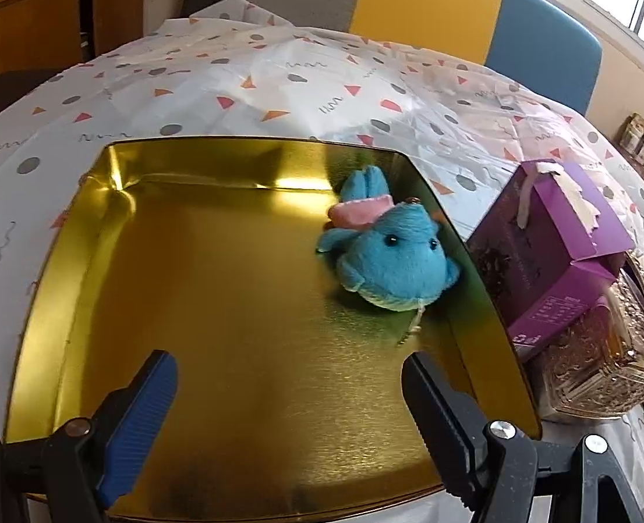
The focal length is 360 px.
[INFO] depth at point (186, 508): 14.4 cm.
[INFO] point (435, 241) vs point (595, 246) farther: Point (435, 241).
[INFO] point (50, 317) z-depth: 16.5 cm.
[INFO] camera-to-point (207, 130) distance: 37.9 cm.
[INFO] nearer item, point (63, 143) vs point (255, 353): Point (255, 353).
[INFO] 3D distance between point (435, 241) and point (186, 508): 22.4 cm.
